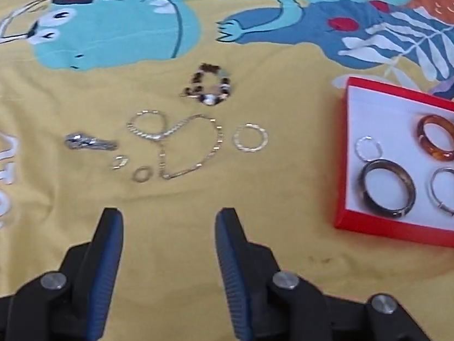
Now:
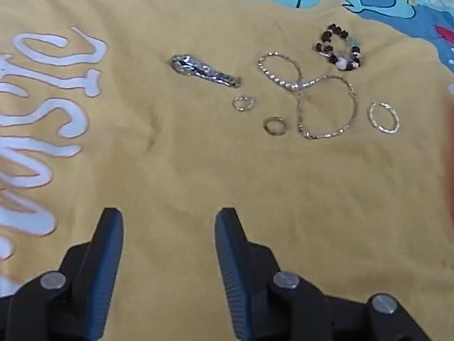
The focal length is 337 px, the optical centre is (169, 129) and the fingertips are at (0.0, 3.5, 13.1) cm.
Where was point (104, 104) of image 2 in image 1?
[17, 188]
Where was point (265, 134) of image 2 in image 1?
[133, 184]
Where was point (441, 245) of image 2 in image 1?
[308, 244]
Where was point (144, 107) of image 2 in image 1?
[45, 183]
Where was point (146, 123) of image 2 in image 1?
[45, 196]
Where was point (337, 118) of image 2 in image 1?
[200, 153]
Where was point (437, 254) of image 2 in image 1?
[303, 253]
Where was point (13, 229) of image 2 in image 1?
out of view
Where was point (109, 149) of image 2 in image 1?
[19, 220]
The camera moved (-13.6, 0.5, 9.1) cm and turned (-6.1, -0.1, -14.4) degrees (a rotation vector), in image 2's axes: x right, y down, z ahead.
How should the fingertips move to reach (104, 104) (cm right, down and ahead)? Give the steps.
In image 1: (17, 188)
Lens distortion: too large to triangulate
Depth by eye ~ 29.6 cm
Right of the camera = (x - centre x) * depth / focal length = (104 - 169) * 29.6 / 337 = -5.7 cm
Down from the camera = (y - centre y) * depth / focal length = (104 - 129) * 29.6 / 337 = -2.2 cm
Offset = (right, down, depth) - fingertips = (-5.7, -2.2, 29.6) - (0.0, 3.5, 13.1) = (-5.7, -5.7, 16.5) cm
Is that point where the fingertips would close? no
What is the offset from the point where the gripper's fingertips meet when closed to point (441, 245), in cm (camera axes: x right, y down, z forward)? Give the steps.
In image 1: (308, 244)
Lens distortion: too large to triangulate
Depth by eye ~ 21.5 cm
Right of the camera ~ 24.4 cm
Down from the camera ~ 10.4 cm
Offset = (right, down, depth) - fingertips = (24.4, 10.4, 21.5) - (0.0, 3.5, 13.1) = (24.4, 6.9, 8.4) cm
Is that point where the fingertips would close? no
